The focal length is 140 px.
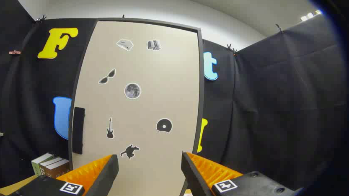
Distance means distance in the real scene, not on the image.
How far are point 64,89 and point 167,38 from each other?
0.742 meters

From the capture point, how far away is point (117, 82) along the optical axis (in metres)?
0.343

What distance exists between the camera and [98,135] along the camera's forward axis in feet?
1.011

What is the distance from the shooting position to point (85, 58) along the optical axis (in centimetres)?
32.7

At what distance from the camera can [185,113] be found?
14.87 inches

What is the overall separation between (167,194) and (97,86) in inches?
17.13

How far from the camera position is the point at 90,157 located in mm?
290

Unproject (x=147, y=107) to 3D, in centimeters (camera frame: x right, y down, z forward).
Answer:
(-7.0, 2.9, 35.5)

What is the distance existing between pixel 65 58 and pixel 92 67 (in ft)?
2.195

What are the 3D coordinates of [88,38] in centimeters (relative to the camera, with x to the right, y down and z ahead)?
(-26.5, -22.5, 33.6)

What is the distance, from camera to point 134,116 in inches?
13.51

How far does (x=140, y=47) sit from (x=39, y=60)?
92.4cm

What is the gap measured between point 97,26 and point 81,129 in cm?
38.1

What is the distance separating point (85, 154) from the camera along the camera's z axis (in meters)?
0.287

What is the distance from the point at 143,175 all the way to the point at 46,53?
110.9 centimetres

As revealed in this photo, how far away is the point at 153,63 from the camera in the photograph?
0.379 m

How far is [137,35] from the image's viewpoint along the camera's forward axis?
380 mm

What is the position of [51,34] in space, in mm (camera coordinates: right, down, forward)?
(-963, -611, 657)
